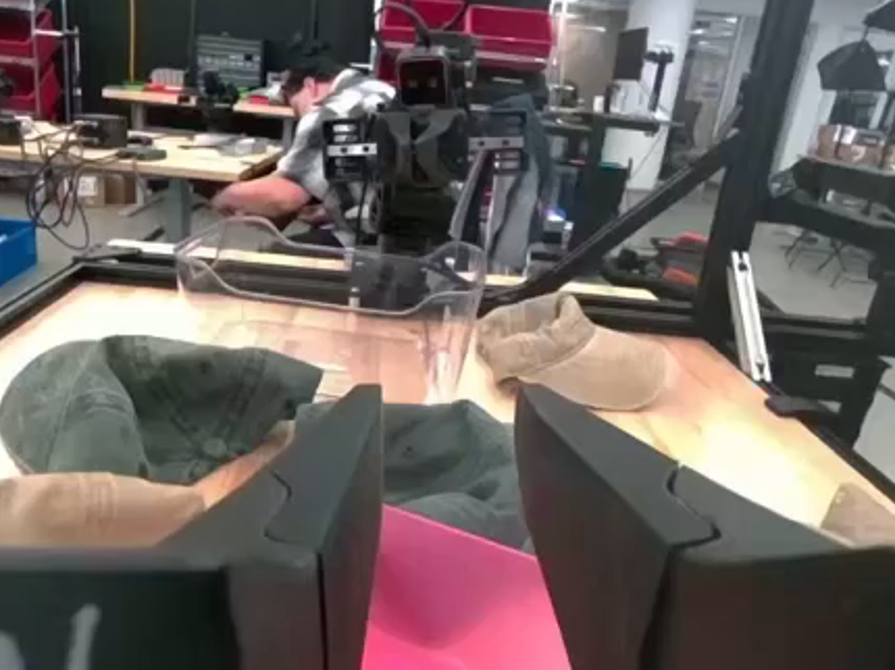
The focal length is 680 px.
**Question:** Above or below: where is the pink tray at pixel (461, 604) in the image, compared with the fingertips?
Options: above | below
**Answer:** below

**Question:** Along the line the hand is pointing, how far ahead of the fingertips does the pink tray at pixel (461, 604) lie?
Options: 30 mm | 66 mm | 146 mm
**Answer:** 146 mm

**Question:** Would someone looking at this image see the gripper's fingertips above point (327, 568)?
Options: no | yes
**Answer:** yes

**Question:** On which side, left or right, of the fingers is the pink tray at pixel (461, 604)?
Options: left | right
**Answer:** right

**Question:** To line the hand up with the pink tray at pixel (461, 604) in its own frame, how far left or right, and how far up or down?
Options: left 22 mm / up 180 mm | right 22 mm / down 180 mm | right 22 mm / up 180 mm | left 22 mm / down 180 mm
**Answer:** right 22 mm / down 180 mm

